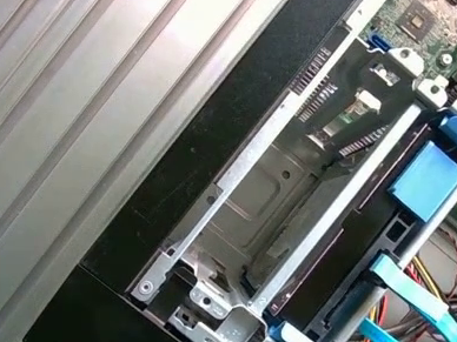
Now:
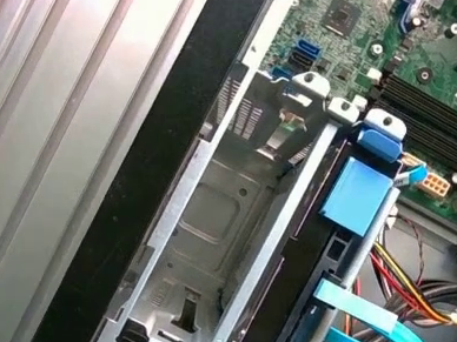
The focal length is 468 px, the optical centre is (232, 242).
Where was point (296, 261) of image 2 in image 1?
[353, 236]
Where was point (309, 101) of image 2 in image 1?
[396, 80]
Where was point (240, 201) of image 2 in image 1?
[282, 183]
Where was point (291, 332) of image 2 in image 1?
[336, 304]
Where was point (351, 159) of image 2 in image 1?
[430, 143]
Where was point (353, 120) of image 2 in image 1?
[440, 105]
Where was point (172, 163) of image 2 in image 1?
[260, 107]
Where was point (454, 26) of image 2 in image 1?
out of view
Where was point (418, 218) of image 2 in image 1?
[453, 233]
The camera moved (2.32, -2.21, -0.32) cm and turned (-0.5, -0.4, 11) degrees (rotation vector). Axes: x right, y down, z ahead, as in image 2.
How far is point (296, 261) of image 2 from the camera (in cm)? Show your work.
Same point in image 1: (353, 236)
Lens distortion: small
With the camera's turn undone = (353, 236) rotated by (0.5, 0.4, -11) degrees = (353, 209)
Shift in x = 353 - 296 = 57 px
Pixels from centre = 353 - 232 = 121 px
Depth = (focal length * move right - pixels from centre * move ahead) / shift = (468 * 2.32 - 121 * (-0.32)) / 57 = (1085.76 - (-38.72)) / 57 = 1124.48 / 57 = 19.7 cm
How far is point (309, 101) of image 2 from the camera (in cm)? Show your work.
Same point in image 1: (396, 80)
Lens distortion: small
With the camera's turn undone = (396, 80) rotated by (0.5, 0.4, -11) degrees = (366, 46)
Shift in x = 366 - 309 = 57 px
Pixels from centre = 366 - 232 = 134 px
Depth = (focal length * move right - pixels from centre * move ahead) / shift = (468 * 2.32 - 134 * (-0.32)) / 57 = (1085.76 - (-42.88)) / 57 = 1128.64 / 57 = 19.8 cm
